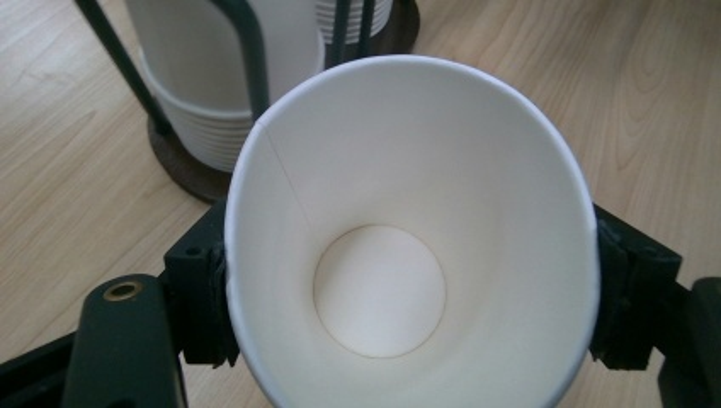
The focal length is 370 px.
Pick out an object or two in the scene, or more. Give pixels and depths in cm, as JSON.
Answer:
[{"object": "cup", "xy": [408, 230], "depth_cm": 13.1}]

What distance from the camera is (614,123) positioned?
250 mm

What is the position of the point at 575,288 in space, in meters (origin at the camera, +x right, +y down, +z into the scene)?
(0.041, 0.016, 0.070)

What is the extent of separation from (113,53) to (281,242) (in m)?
0.110

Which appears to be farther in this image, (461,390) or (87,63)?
(87,63)

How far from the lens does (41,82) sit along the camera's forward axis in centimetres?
20.6

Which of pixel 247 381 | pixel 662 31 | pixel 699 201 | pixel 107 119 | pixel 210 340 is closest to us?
pixel 210 340

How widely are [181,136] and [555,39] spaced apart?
0.268 metres

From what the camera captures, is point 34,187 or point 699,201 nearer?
point 34,187

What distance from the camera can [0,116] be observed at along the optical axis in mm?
195

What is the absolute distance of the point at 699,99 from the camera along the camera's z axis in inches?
10.61

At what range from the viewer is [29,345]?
6.10 inches

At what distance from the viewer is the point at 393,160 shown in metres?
0.099

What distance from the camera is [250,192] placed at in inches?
2.93

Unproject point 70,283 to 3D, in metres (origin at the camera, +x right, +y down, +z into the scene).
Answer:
(-0.132, 0.036, 0.167)

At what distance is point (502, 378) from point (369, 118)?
0.204 feet

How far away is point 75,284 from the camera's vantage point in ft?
0.548

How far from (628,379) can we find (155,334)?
220 millimetres
